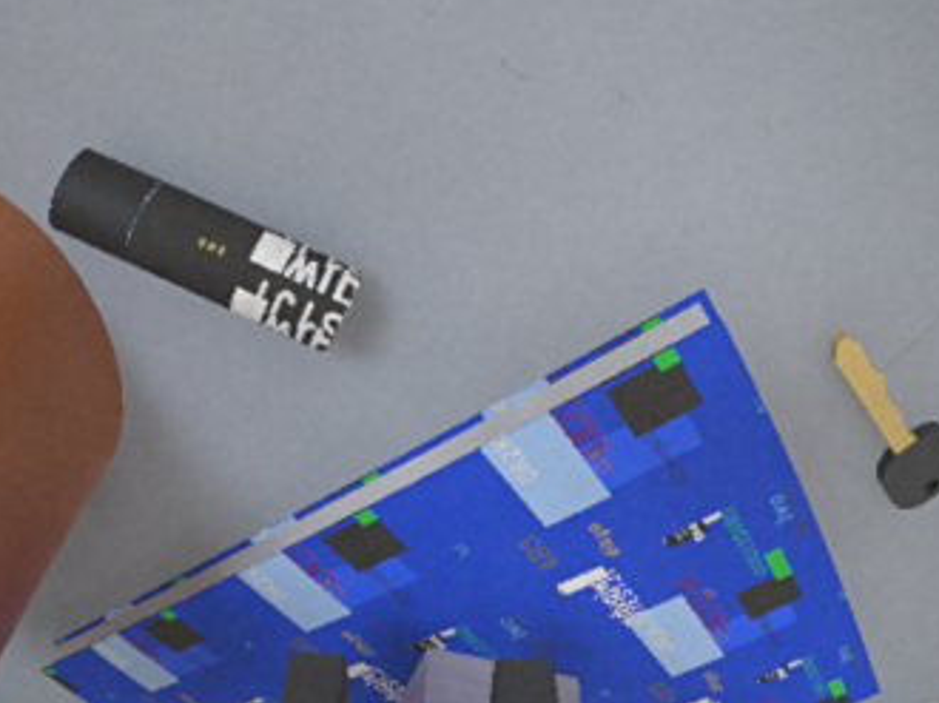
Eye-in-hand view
The battery near <203, 249>: how far in front of the fingers, along the direction the hand points? Answer: Along the tool axis, the battery near <203, 249> sits beyond the tool tip by 0.020 m.
If I want the fingers aimed exactly at the key near <911, 451>, how do I shift them without going forward? Answer: The gripper is lined up with the key near <911, 451> once it moves 0.100 m right and 0.031 m up.
0.01 m forward along the gripper axis — would that still leave it short of the key near <911, 451>? Answer: Yes.
On which side, left or right, of the fingers is the book near <522, 550>? Answer: With the gripper as reference, the book near <522, 550> sits to the right.
